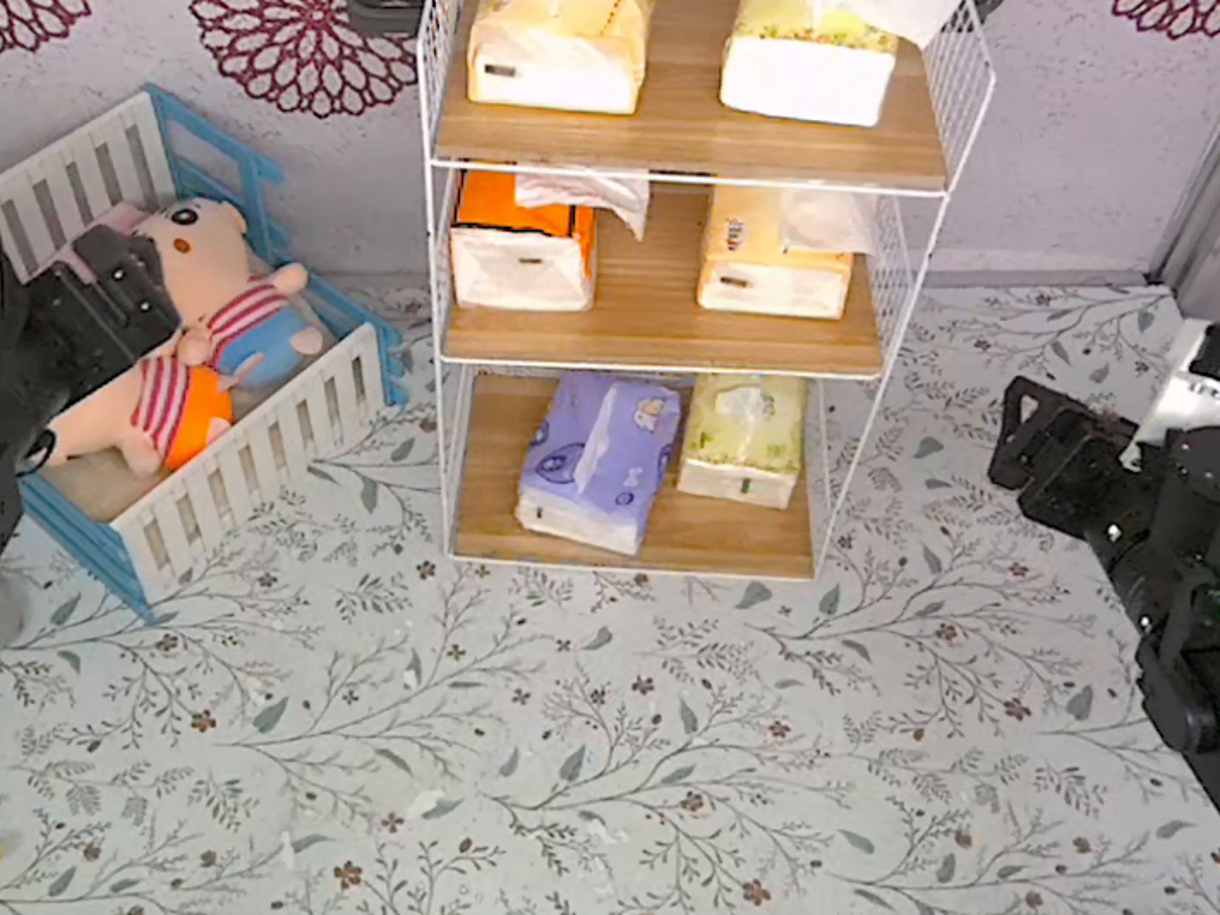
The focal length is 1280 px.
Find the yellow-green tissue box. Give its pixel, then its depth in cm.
(822, 19), 71.7 cm
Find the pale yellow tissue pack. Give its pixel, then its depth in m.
(790, 251), 0.837 m
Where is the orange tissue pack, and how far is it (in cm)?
(522, 239), 83.1 cm
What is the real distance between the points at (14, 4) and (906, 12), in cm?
72.9
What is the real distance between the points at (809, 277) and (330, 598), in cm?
45.5
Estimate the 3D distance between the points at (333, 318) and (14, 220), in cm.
27.4
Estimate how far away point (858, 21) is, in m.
0.713
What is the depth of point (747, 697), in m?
0.965
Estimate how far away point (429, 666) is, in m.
0.983
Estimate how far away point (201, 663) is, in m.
0.983
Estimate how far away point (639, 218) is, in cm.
84.8
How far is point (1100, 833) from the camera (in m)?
0.896
